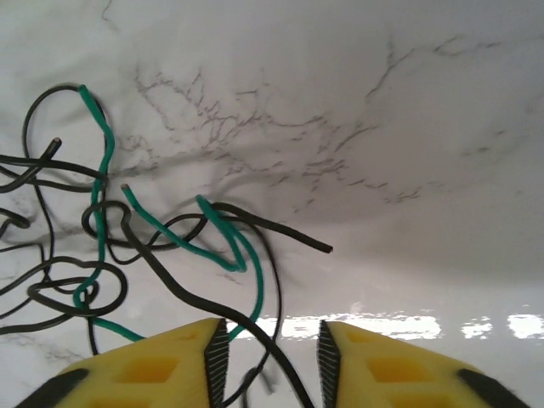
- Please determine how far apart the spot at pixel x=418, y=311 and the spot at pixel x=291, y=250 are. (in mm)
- ~48mm
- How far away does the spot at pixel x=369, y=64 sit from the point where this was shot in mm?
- ~101mm
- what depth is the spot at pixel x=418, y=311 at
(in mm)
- ~112mm
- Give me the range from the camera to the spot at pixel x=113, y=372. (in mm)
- ~63mm
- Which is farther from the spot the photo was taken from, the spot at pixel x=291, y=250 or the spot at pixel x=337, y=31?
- the spot at pixel x=291, y=250
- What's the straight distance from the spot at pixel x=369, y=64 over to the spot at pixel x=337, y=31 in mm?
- ~14mm
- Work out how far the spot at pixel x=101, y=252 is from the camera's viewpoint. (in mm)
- ~156mm
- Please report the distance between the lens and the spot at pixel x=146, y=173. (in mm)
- ~138mm
